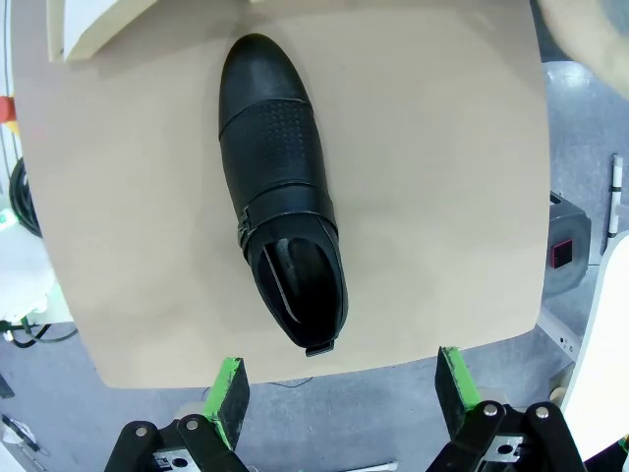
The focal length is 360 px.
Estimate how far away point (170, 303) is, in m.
0.374
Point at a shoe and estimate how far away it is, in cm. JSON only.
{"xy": [273, 169], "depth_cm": 25.8}
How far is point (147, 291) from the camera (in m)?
0.369
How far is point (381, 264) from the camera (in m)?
0.361
